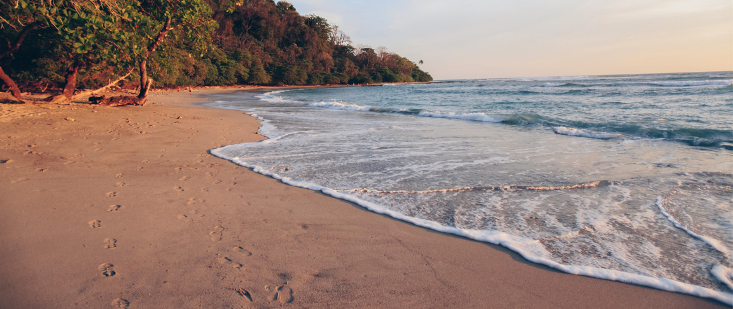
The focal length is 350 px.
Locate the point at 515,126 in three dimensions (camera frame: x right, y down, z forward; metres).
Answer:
(4.32, -0.81, 10.08)

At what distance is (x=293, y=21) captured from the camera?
2795 inches

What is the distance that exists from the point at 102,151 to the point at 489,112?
12.5 metres

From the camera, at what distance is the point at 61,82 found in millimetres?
16359

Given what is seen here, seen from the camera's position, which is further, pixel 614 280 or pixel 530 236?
pixel 530 236

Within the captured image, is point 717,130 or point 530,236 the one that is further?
point 717,130

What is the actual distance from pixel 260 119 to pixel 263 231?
832cm

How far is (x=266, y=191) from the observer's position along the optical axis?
384cm

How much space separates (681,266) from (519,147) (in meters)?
4.36

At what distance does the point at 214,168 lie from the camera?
4676mm

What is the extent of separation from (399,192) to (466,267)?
1.57m

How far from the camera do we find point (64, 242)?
8.08 ft

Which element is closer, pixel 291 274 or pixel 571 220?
pixel 291 274

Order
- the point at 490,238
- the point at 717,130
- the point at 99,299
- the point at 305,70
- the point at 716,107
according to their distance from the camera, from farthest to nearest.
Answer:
the point at 305,70 → the point at 716,107 → the point at 717,130 → the point at 490,238 → the point at 99,299

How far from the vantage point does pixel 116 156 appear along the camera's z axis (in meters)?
4.95

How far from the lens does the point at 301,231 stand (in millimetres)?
2824

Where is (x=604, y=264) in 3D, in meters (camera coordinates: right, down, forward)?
(1.63, 0.76, 2.37)

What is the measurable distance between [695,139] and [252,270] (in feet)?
29.2

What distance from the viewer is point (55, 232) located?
2.60 metres

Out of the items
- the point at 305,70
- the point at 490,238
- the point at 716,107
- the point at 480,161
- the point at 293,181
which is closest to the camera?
the point at 490,238

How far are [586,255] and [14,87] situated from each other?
14.9 m

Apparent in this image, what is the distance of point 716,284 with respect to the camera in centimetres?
217

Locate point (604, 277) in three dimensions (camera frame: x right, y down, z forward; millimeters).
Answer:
(1536, 796, 2238)
